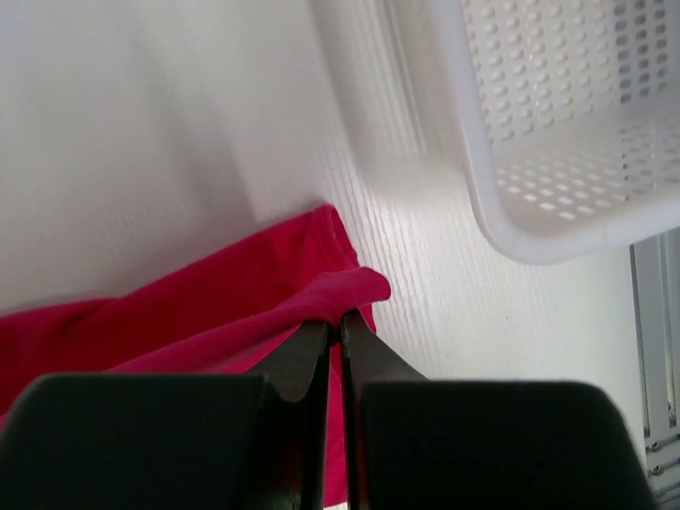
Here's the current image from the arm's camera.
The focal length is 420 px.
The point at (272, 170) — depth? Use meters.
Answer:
Maybe 0.259 m.
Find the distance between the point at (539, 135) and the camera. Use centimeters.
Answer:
It's roughly 28.4 cm from the lens.
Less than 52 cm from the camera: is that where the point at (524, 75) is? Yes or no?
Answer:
Yes.
